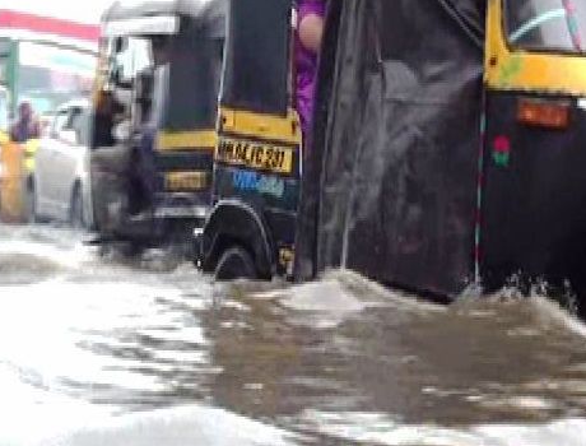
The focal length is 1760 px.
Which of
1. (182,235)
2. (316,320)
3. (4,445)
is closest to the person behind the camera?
(4,445)

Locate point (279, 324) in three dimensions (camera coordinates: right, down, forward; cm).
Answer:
(-6, 45, 778)

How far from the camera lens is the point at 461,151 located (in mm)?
8318

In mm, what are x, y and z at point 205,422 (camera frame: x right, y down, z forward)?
(-256, 585, 5184)

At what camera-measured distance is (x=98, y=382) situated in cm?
605

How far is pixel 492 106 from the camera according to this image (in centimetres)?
821

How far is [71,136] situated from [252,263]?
33.3 feet

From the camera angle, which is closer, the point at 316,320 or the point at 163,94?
the point at 316,320

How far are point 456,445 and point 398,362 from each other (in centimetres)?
153

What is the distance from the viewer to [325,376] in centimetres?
644

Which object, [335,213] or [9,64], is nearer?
[335,213]

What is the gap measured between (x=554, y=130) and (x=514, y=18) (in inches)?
22.6

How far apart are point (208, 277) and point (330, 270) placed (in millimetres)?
1569

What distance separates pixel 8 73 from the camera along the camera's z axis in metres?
27.1

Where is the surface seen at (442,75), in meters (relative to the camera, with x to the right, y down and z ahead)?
(0.72, -0.70, 8.45)

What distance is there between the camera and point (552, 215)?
325 inches

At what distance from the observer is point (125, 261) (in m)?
12.9

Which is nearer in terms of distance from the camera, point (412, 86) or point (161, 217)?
point (412, 86)

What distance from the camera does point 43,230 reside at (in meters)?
18.2

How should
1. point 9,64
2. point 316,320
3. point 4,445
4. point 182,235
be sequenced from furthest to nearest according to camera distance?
1. point 9,64
2. point 182,235
3. point 316,320
4. point 4,445

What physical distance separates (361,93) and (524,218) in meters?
1.12

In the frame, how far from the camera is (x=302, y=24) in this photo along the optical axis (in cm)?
934

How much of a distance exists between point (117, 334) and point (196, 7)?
5934 millimetres
